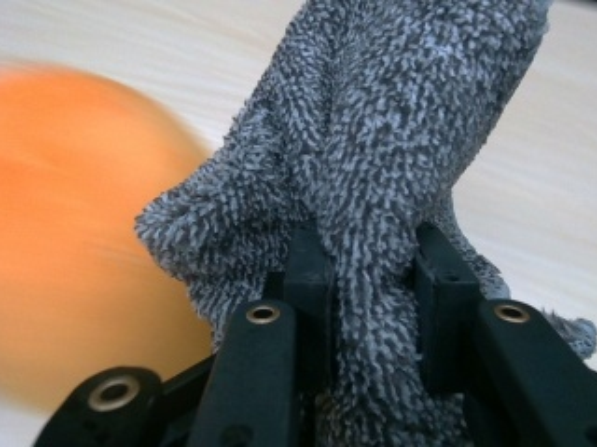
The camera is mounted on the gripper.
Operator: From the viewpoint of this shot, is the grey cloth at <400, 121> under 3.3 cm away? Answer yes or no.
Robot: No.
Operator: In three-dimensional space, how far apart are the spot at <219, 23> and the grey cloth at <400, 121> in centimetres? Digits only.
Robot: 30.2
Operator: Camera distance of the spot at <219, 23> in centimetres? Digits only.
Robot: 33.4
